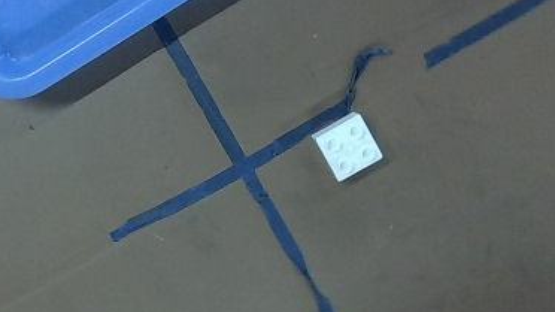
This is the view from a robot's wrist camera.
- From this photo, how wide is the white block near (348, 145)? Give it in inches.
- About 1.3 inches
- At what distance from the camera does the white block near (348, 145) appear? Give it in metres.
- About 0.439 metres
